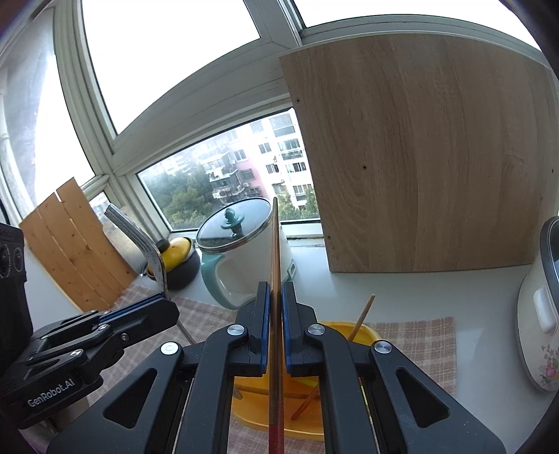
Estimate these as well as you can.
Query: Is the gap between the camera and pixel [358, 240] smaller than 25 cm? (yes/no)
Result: no
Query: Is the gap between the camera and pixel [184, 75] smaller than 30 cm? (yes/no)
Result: no
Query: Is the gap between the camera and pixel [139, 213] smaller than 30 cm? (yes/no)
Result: no
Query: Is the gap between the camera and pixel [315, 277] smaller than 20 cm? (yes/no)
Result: no
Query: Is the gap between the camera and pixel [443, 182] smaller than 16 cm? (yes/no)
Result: no
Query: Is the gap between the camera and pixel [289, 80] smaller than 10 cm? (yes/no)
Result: no
